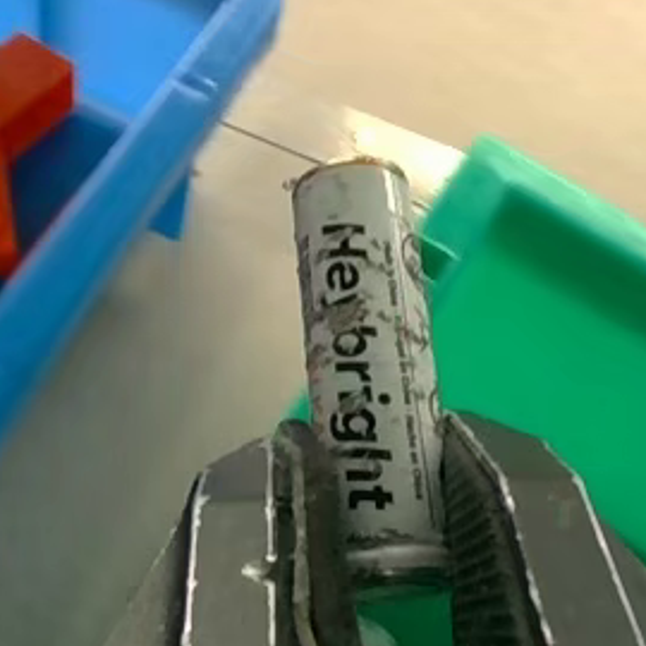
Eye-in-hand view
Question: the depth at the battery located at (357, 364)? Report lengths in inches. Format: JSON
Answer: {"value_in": 3.8}

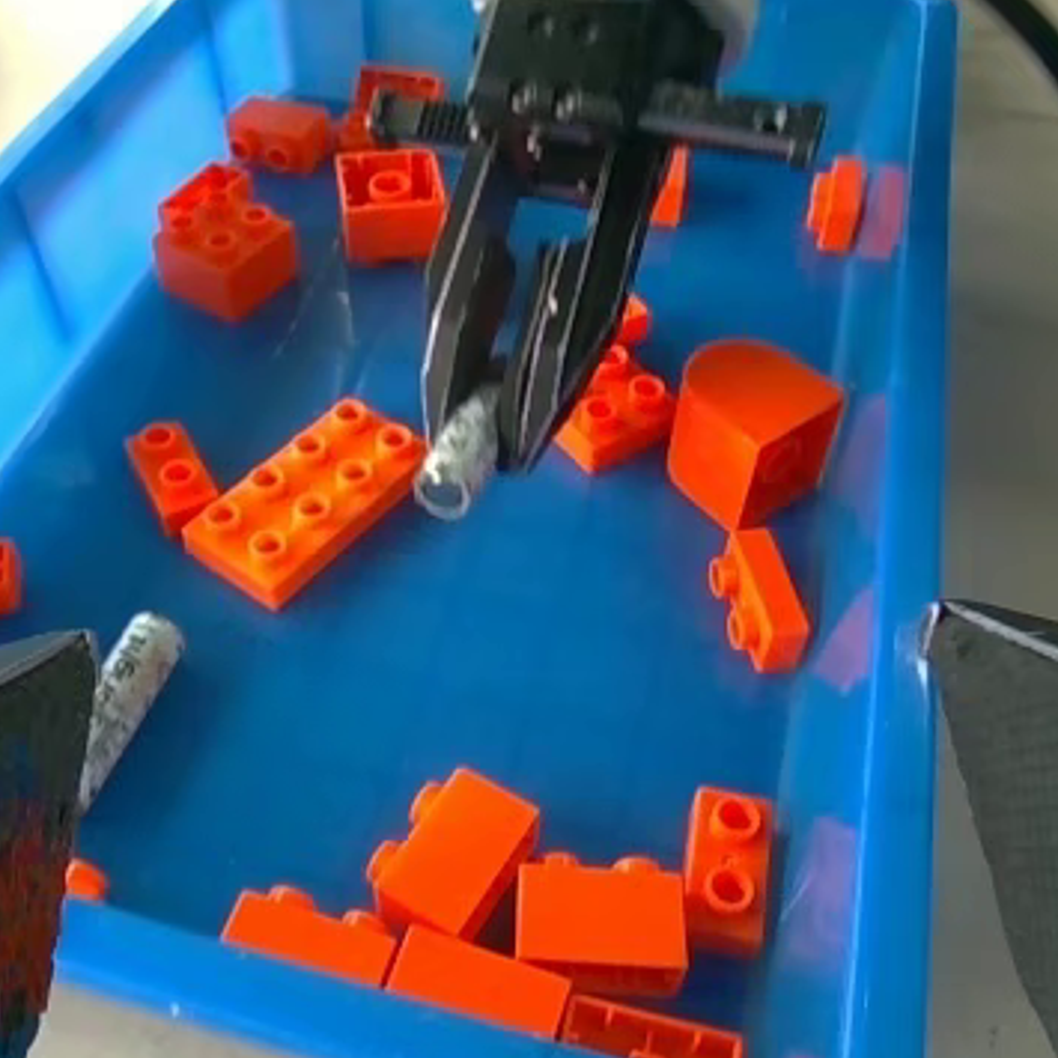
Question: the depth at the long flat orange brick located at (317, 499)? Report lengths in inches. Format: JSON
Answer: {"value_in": 10.8}

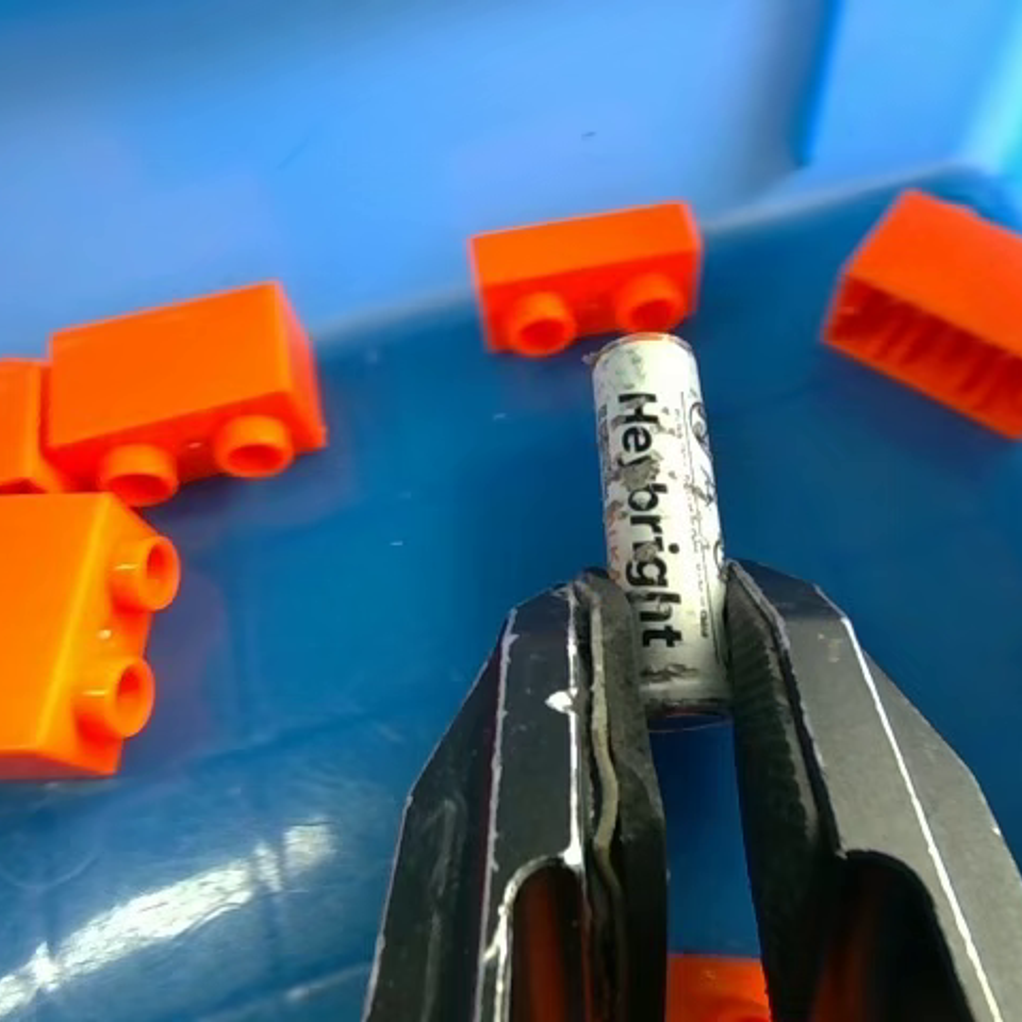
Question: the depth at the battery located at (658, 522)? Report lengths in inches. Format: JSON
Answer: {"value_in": 3.8}

